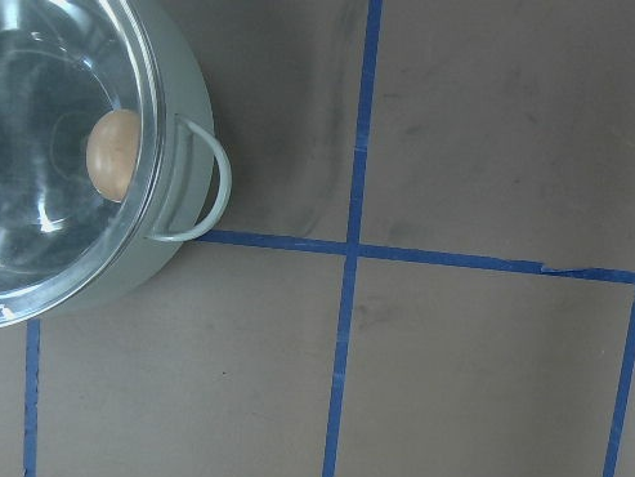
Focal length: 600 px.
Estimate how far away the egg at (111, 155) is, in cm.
38.9
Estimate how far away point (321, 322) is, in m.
0.479
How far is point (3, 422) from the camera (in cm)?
48.1
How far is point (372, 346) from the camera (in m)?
0.484
